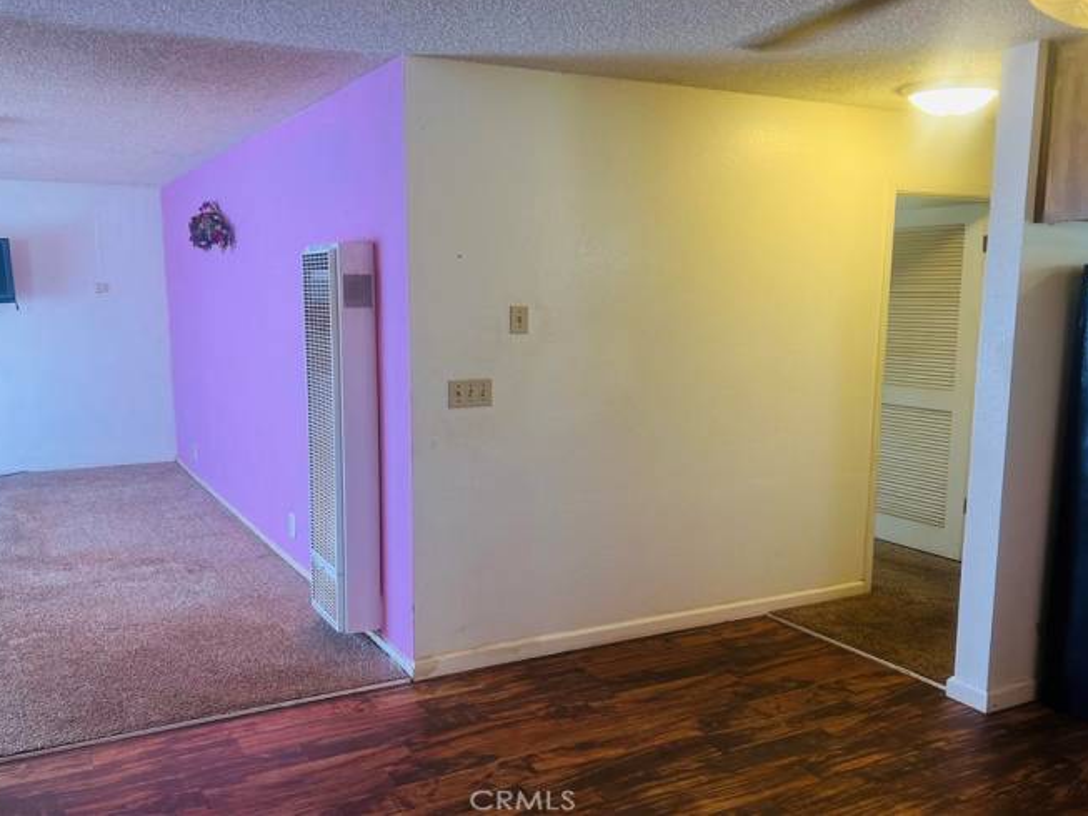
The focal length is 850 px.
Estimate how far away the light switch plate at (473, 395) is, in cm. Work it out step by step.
Edge pixels: (447, 394), (493, 393)
Physical size ≈ 17.0 cm
Size in the image = √((493 − 447)² + (394 − 393)²) = 46 px
Depth = focal length × physical size / size in the image = 850 × 17.0 / 46 = 314.1 cm
